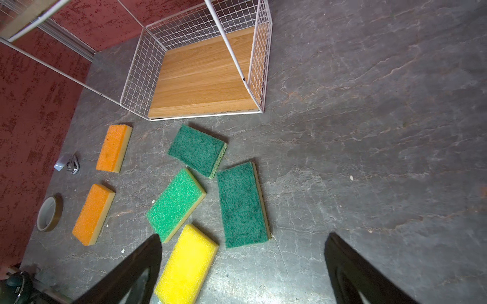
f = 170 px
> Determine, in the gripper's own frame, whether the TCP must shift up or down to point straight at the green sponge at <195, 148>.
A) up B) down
B
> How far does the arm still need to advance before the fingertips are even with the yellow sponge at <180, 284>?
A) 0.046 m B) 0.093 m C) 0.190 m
B
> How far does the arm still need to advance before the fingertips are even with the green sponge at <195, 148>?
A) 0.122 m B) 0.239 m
B
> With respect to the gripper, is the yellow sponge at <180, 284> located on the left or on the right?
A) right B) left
B
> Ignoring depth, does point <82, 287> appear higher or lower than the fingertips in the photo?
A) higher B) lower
B
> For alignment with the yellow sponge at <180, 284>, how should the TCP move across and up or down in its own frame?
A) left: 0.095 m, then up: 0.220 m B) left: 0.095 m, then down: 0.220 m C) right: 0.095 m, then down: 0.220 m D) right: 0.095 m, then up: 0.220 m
B
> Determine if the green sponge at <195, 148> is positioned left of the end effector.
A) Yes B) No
A
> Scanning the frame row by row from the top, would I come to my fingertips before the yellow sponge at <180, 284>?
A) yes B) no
A
